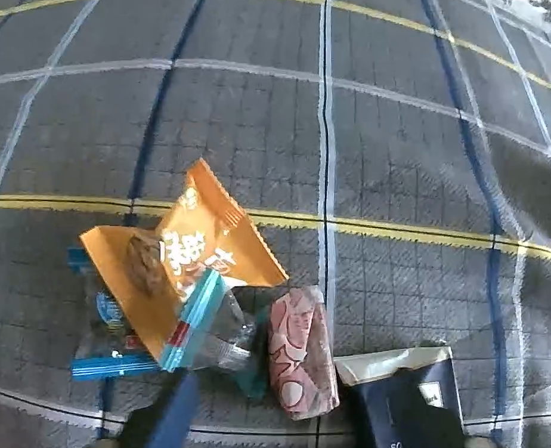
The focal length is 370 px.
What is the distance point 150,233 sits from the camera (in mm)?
146

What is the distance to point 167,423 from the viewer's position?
7.5 cm

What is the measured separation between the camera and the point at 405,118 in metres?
0.232

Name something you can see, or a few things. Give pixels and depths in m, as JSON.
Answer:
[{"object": "orange packet", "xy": [183, 257], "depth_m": 0.144}, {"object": "pink snack pack", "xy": [302, 355], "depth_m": 0.138}, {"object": "plaid tablecloth", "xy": [356, 114], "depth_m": 0.227}]

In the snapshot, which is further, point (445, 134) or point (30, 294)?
point (445, 134)

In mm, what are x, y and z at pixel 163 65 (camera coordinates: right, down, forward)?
(-76, -111, 228)

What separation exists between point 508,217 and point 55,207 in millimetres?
273

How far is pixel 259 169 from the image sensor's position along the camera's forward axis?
0.202 metres

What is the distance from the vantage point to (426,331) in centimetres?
17.6

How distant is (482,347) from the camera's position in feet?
0.572

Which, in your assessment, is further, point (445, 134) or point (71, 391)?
point (445, 134)

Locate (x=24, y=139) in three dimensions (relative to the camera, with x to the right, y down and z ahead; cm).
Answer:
(-16.4, -6.2, 19.7)

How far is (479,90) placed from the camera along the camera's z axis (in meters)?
0.262

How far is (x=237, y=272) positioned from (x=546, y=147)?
0.930ft

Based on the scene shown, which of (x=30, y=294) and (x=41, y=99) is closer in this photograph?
(x=30, y=294)

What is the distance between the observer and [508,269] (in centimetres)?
19.2

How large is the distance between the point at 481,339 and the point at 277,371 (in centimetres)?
12.2

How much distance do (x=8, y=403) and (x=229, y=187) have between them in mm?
168
